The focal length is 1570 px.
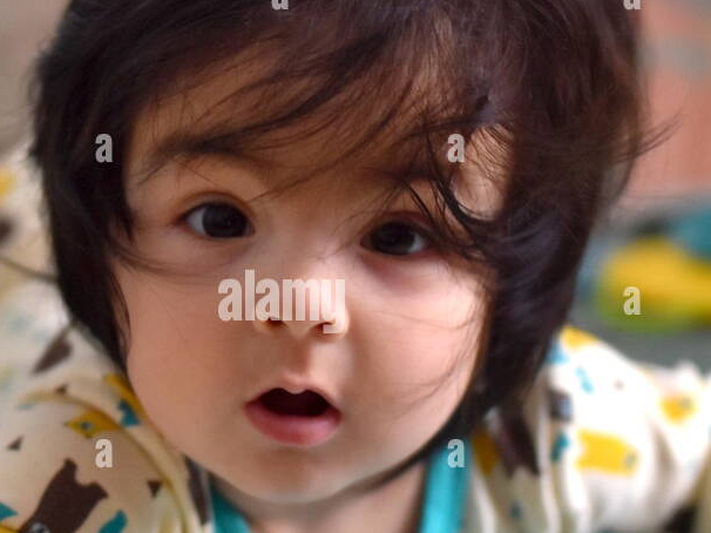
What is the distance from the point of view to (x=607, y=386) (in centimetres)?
79

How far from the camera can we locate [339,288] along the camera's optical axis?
0.59 metres

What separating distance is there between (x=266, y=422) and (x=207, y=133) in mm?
114

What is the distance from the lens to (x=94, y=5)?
65cm

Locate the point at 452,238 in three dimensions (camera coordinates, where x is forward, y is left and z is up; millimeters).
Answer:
(625, -38, 11)

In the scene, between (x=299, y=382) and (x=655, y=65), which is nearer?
(x=299, y=382)

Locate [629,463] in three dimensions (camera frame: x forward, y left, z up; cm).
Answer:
(77, -13, -10)

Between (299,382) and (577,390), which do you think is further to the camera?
(577,390)

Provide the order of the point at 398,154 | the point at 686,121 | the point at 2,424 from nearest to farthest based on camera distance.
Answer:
the point at 398,154
the point at 2,424
the point at 686,121

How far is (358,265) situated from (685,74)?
0.94 metres

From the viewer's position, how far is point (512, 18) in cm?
64

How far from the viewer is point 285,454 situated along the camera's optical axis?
62 centimetres

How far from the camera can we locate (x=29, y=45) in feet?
4.63

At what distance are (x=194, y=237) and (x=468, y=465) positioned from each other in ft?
0.70

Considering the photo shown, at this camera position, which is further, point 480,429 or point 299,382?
point 480,429

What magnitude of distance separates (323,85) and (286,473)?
156 millimetres

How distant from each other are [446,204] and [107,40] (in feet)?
0.49

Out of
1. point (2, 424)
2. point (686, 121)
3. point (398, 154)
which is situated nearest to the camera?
point (398, 154)

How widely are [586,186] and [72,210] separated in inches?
8.7

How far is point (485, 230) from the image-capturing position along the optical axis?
0.63 meters

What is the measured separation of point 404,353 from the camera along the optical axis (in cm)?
61

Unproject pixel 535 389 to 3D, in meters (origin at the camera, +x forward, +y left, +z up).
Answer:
(0.76, -0.09, -0.06)

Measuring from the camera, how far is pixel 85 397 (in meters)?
0.69
